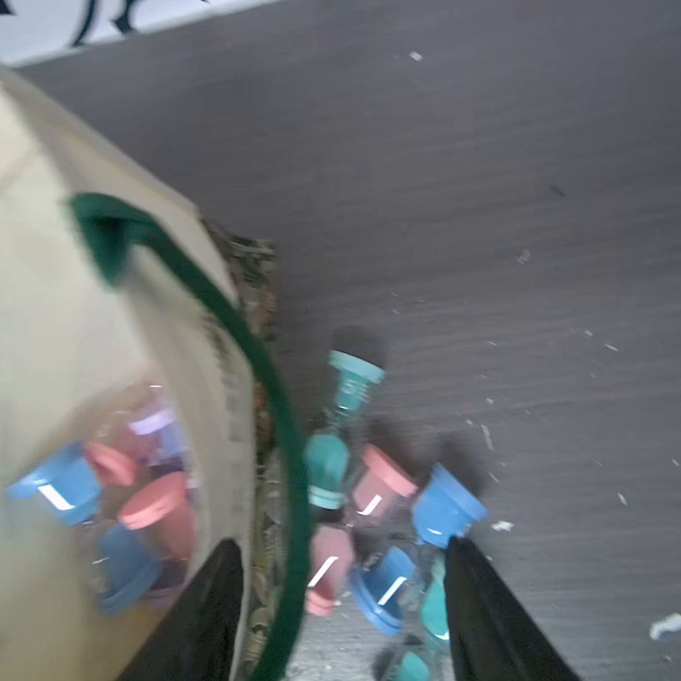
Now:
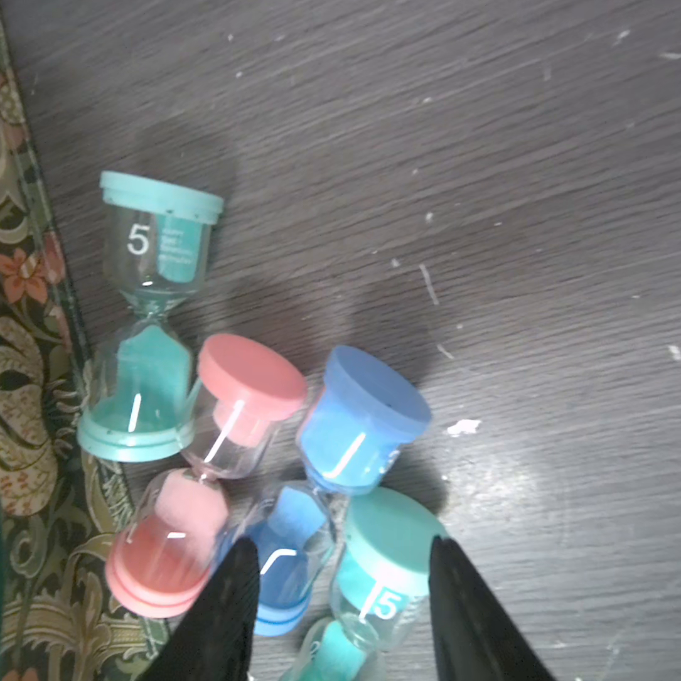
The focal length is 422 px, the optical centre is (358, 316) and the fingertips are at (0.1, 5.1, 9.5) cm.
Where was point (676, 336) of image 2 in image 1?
[622, 489]
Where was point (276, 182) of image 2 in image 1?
[408, 367]
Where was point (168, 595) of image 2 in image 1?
[325, 603]
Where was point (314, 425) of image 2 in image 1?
[420, 503]
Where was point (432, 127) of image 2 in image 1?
[494, 356]
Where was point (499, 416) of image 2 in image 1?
[524, 522]
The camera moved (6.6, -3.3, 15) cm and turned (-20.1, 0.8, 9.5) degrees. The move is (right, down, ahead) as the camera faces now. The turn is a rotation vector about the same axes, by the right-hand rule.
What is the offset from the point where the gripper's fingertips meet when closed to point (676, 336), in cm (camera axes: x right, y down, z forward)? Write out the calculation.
Same point in image 1: (622, 489)
Lens distortion: small
Without the rotation = (622, 489) rotated by (20.1, -0.8, -9.5) degrees = (610, 291)
Parallax in x = 610 - 676 = -66 px
Pixels from centre = 610 - 358 = 252 px
Depth = (focal length · move right - pixels from centre · move ahead) / parallax = (422 · 6.6 - 252 · 15) / (-66) = (2785.2 - 3780) / (-66) = -994.8 / (-66) = 15.1 cm
Right of the camera = (x - centre x) · depth / focal length = (676 - 358) · 15.1 / 422 = 11.4 cm
Down from the camera = (y - centre y) · depth / focal length = (336 - 316) · 15.1 / 422 = 0.7 cm
Offset = (right, down, depth) - fingertips = (11.4, 0.7, 15.1) - (0.1, 5.1, 9.5) = (11.3, -4.4, 5.6) cm
If I closed now, would that point be between the fingertips? no
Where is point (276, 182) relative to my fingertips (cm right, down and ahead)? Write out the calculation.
Same point in image 1: (408, 367)
Lens distortion: small
Without the rotation = (408, 367) rotated by (20.1, -0.8, -9.5) degrees = (398, 209)
Parallax in x = 398 - 276 = 122 px
Pixels from centre = 398 - 358 = 40 px
Depth = (focal length · move right - pixels from centre · move ahead) / parallax = (422 · 6.6 - 40 · 15) / 122 = (2785.2 - 600) / 122 = 2185.2 / 122 = 17.9 cm
Right of the camera ≈ -3.5 cm
Down from the camera ≈ -5.3 cm
Offset = (right, down, depth) - fingertips = (-3.5, -5.3, 17.9) - (0.1, 5.1, 9.5) = (-3.6, -10.4, 8.4) cm
If I closed now, would that point be between the fingertips? no
